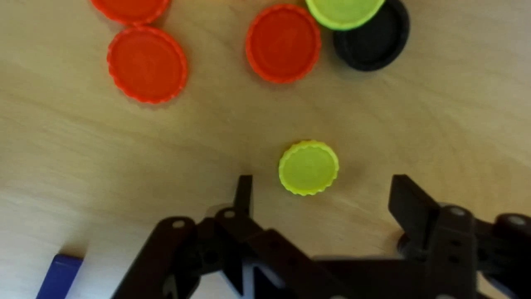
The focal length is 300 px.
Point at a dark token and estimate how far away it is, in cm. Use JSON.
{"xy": [373, 39], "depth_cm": 12.9}
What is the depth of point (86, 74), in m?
0.130
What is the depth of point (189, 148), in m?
0.152
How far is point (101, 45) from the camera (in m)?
0.125
